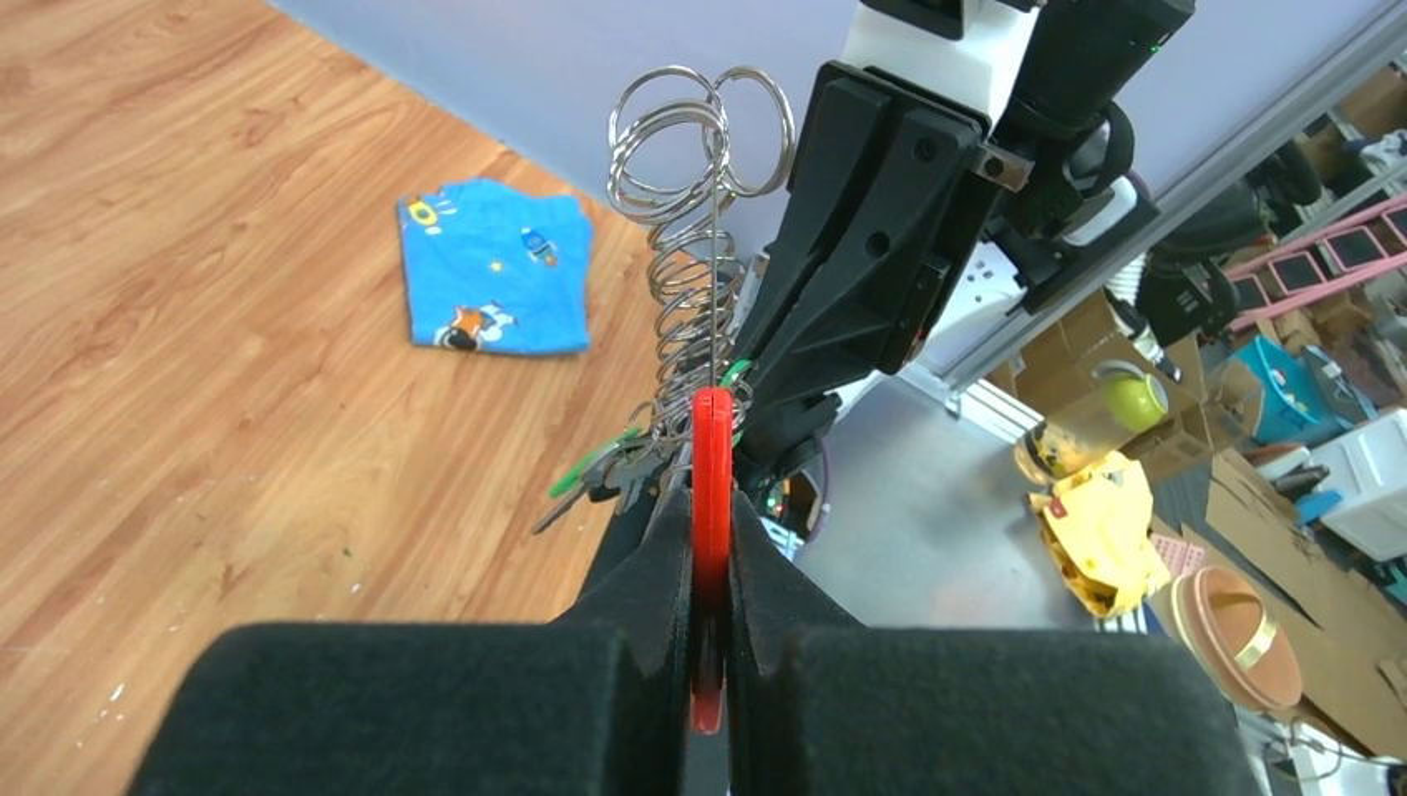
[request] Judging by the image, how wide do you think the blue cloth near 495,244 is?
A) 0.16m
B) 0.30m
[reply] A)
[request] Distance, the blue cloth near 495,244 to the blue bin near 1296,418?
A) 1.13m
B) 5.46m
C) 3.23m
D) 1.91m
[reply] C)
